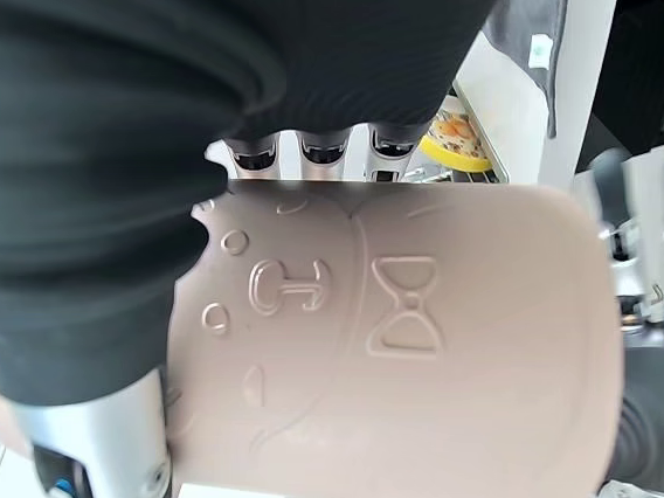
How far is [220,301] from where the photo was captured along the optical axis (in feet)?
0.290

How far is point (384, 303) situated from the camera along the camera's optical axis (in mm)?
87

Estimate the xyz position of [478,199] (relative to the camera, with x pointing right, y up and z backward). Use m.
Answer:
(0.036, 0.012, -0.095)

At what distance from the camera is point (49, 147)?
0.044 m

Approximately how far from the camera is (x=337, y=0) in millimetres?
58

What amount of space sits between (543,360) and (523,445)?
0.73 inches

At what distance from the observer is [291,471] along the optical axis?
0.272 ft

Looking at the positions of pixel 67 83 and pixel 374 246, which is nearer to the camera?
pixel 67 83

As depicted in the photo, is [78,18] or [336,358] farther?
[336,358]

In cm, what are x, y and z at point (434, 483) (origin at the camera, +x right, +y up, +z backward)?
(2.3, -5.2, -8.1)

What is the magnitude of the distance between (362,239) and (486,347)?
3.7 centimetres

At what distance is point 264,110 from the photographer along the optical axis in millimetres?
77

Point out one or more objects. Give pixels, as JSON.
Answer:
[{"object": "mug", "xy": [417, 352]}]

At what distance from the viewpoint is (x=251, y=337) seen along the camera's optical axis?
86 millimetres

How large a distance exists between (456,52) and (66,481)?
0.367 feet

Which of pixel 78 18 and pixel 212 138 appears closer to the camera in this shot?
pixel 78 18

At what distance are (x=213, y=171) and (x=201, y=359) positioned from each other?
46mm

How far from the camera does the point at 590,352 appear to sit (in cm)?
8.0
